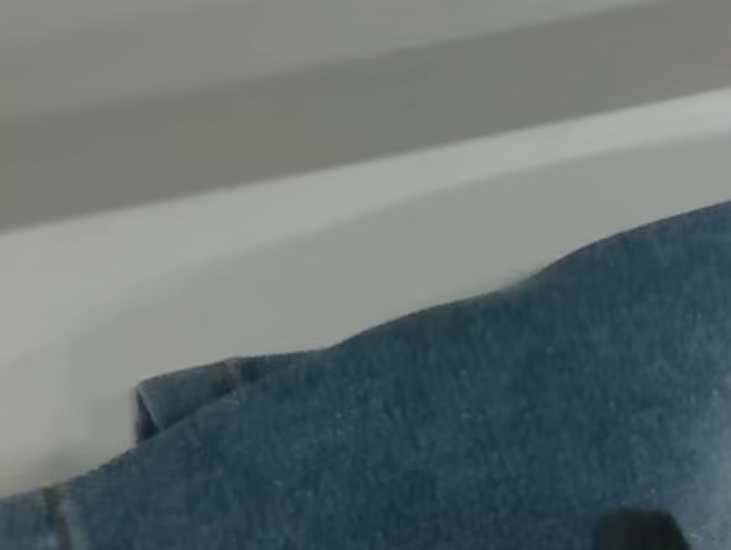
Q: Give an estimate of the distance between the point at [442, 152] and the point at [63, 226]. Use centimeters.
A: Estimated: 8.5 cm.
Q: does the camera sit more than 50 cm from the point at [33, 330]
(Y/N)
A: N
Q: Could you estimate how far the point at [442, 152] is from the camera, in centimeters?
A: Looks like 30.4 cm.
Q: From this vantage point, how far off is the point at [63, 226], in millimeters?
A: Around 286 mm.
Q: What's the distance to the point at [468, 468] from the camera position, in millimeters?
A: It's roughly 259 mm from the lens.
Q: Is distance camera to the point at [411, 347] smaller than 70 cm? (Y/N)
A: Y
